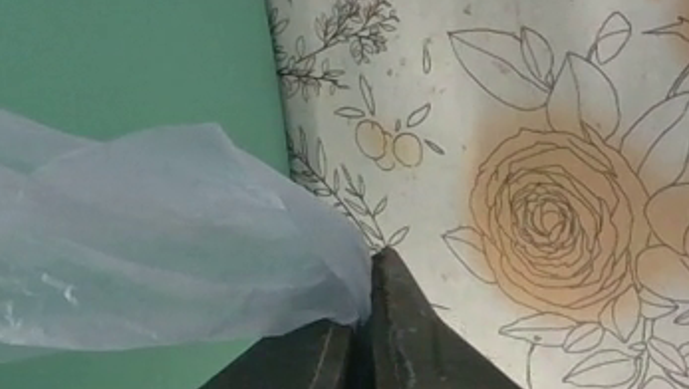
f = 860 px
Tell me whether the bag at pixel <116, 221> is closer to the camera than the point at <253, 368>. no
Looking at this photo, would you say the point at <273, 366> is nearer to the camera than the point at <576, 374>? yes
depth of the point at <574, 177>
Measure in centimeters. around 17.2 centimeters
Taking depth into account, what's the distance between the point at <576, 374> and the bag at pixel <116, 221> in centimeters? around 10.4 centimeters
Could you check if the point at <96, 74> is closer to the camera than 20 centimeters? yes
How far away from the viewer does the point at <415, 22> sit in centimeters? around 18.5 centimeters
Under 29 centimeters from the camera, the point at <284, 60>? yes
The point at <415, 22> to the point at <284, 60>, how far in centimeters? around 4.1 centimeters
